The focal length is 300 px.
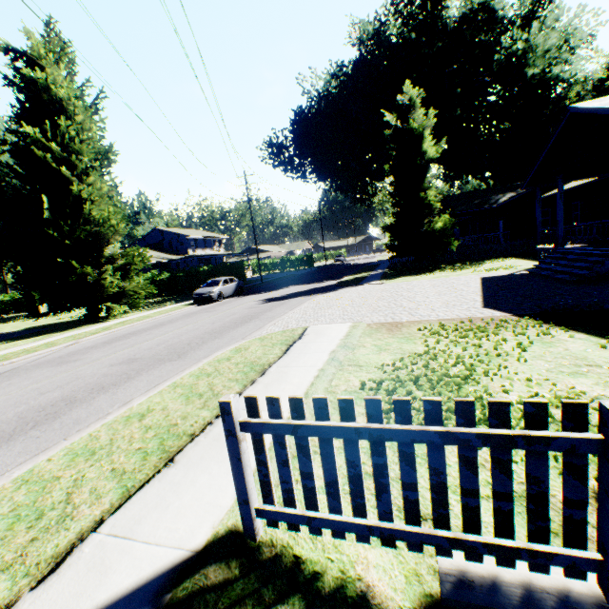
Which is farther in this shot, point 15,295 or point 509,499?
point 15,295

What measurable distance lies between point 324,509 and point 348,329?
20.2ft

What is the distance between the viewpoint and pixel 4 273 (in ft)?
172

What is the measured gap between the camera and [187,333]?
1195 centimetres

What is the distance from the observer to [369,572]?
7.79ft

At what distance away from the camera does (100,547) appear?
2664mm

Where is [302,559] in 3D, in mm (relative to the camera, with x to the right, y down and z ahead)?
(-20, 2093, 2504)

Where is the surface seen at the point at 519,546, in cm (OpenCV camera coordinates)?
(140, 159, 199)

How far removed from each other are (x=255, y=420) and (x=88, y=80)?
2613 centimetres

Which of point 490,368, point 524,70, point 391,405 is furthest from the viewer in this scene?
point 524,70

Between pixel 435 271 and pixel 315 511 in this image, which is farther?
pixel 435 271

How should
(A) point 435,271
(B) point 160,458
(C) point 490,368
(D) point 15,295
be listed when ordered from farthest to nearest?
1. (D) point 15,295
2. (A) point 435,271
3. (C) point 490,368
4. (B) point 160,458

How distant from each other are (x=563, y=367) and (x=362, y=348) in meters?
3.68

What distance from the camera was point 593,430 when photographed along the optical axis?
381 centimetres

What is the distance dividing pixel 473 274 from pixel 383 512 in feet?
60.0

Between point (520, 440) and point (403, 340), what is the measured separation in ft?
18.8

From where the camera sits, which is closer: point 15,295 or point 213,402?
point 213,402

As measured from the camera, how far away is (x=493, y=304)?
9891 millimetres

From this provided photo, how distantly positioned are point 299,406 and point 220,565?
1.40 m

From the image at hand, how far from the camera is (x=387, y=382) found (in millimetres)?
5344

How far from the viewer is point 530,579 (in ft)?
6.63

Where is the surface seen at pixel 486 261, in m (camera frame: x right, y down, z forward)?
(14.65, -3.48, 24.48)

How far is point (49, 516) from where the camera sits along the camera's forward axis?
122 inches
